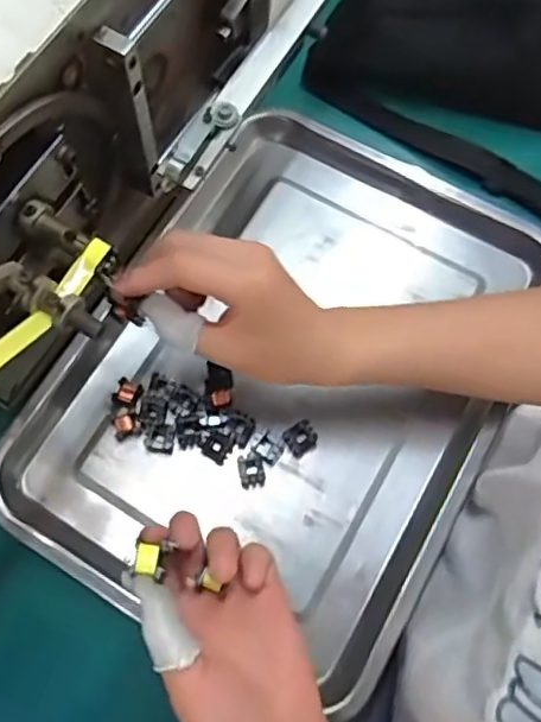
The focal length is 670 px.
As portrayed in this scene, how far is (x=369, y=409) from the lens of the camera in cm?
50.9

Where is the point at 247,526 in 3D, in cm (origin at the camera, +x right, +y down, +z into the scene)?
(-1.7, 11.4, 47.2)

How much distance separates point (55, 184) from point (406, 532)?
0.327 m

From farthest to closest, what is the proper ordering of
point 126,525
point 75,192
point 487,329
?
1. point 126,525
2. point 487,329
3. point 75,192

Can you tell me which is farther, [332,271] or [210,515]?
[332,271]

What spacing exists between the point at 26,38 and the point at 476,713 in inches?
13.85

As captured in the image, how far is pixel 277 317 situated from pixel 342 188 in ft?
0.751

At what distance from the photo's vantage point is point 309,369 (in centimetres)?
38.9

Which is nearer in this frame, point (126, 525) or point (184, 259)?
point (184, 259)

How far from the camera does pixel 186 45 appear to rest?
43.7cm

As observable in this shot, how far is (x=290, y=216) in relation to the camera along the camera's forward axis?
53.9 centimetres

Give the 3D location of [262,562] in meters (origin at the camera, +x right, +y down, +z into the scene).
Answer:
(-0.005, 0.109, 0.373)

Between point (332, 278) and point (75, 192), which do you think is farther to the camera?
point (332, 278)

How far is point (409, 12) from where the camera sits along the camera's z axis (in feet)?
1.755

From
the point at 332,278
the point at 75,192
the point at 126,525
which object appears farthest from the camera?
the point at 332,278

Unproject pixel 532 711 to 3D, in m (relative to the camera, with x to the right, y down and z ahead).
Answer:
(0.098, 0.132, 0.266)

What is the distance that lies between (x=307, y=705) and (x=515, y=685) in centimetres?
12.5

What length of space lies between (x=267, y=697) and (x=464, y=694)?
10.0cm

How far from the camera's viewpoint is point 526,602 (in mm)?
299

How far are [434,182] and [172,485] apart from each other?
1.024ft

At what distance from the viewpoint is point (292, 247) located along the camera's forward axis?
21.00 inches

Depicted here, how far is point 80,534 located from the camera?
459mm

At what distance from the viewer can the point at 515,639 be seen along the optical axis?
11.54 inches
